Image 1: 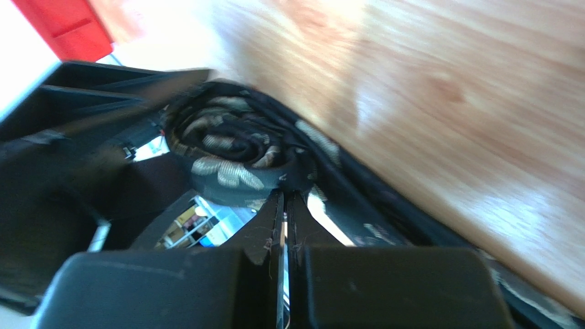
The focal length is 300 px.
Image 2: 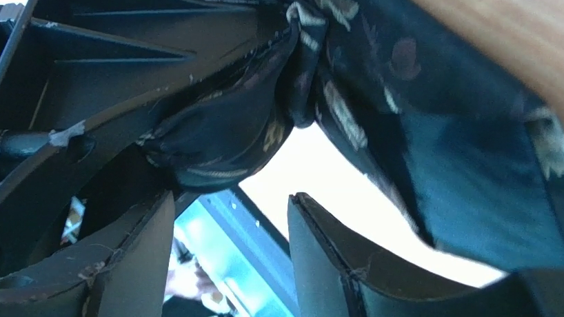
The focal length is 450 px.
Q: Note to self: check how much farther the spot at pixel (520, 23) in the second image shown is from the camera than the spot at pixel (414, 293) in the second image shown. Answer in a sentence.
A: The depth offset of the spot at pixel (520, 23) in the second image shown relative to the spot at pixel (414, 293) in the second image shown is 1.1in.
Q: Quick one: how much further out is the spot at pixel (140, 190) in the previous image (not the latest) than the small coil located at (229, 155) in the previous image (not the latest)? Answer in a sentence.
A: Relative to the camera, the spot at pixel (140, 190) in the previous image (not the latest) is deeper than the small coil located at (229, 155) in the previous image (not the latest) by 1.8in.
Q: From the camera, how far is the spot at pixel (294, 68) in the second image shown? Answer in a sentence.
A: The spot at pixel (294, 68) in the second image shown lies at roughly 5.8in from the camera.
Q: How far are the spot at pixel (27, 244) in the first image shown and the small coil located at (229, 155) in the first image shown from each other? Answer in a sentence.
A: In the real scene, the spot at pixel (27, 244) in the first image shown and the small coil located at (229, 155) in the first image shown are separated by 3.7in, point to point.
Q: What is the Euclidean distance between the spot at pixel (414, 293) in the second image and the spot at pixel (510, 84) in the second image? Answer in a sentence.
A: The spot at pixel (510, 84) in the second image lies at a distance from the spot at pixel (414, 293) in the second image of about 2.3in.
